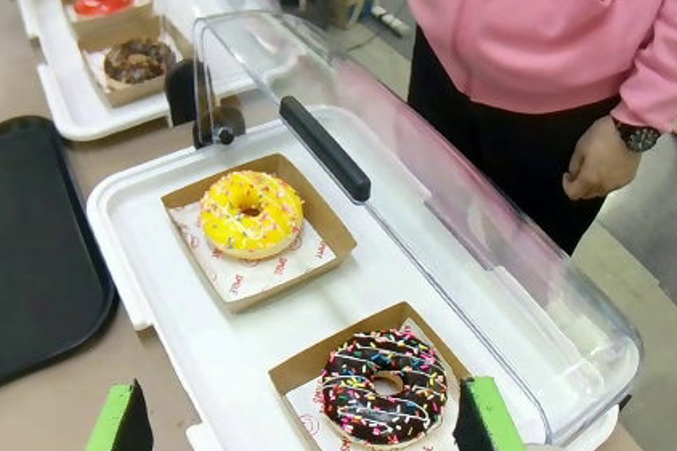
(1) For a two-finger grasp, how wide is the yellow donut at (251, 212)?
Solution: 9.1 cm
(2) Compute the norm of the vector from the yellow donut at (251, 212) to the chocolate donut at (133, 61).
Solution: 30.3 cm
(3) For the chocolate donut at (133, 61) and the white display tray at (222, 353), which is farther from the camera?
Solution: the chocolate donut
